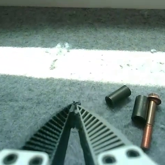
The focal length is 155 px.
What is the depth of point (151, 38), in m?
0.32
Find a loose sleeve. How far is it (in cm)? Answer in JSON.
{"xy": [118, 96], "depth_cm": 21.3}
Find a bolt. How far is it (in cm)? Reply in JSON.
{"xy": [150, 118], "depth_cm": 19.7}
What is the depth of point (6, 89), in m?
0.24
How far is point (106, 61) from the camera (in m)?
0.28
